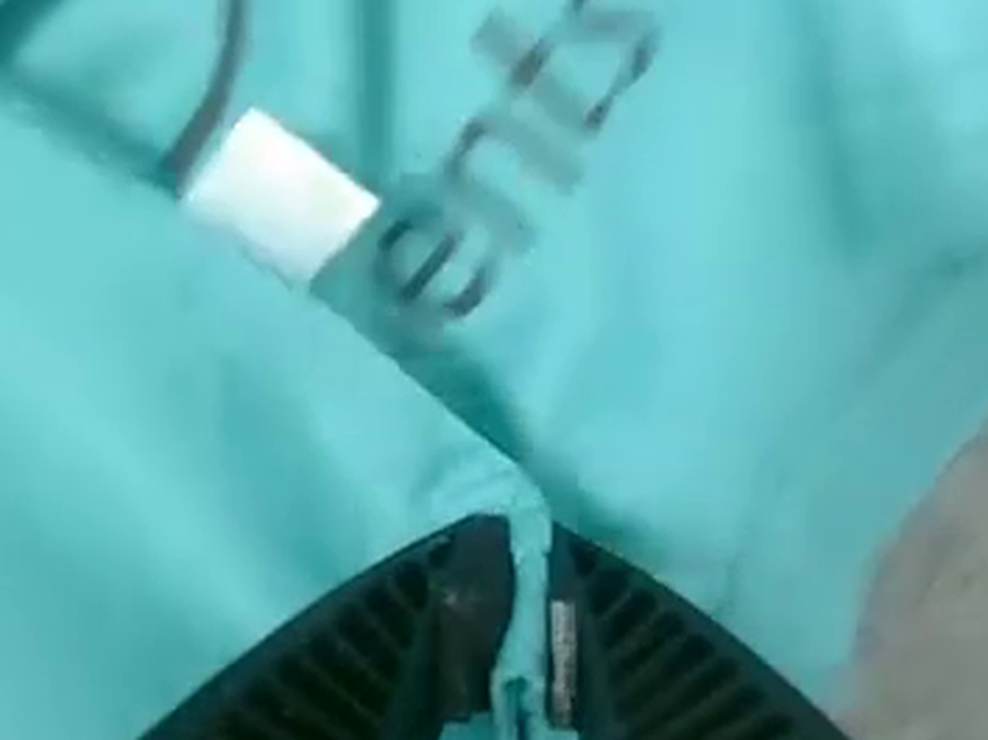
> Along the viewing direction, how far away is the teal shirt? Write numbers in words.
Twelve centimetres
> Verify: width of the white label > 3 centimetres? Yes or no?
No
